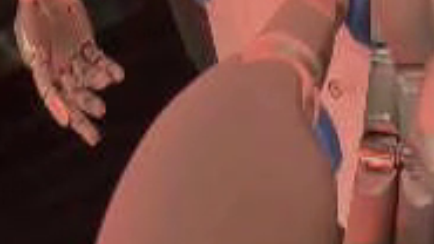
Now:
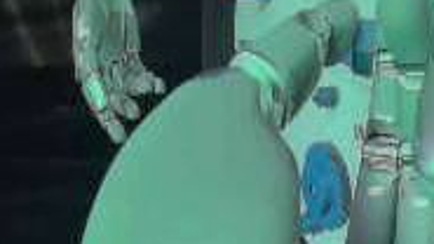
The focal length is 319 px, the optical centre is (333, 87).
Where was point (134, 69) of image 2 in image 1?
[92, 59]
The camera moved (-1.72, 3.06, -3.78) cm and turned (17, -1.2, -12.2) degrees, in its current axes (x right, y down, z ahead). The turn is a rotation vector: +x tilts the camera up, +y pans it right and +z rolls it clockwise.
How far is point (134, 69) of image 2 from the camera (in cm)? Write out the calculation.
Same point in image 1: (92, 59)
Lens distortion: too large to triangulate
Depth by eye ≈ 32.3 cm
